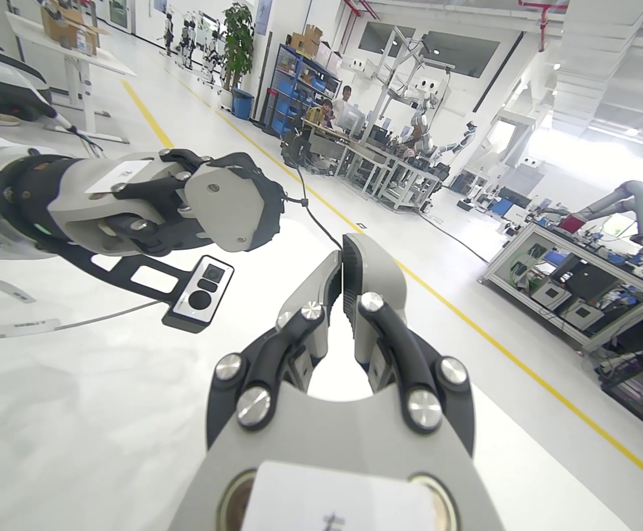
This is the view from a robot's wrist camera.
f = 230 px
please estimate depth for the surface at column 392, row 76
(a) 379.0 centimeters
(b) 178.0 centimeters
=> a
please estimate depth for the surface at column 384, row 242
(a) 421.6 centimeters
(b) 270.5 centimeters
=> b
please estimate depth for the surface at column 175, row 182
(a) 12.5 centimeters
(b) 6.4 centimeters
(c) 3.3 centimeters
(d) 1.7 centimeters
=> a
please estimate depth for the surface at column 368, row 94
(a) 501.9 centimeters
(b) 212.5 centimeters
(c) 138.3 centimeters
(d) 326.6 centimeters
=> a
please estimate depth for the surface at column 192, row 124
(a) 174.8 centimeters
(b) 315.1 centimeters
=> b
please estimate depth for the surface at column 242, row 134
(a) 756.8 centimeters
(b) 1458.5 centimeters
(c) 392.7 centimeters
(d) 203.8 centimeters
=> c
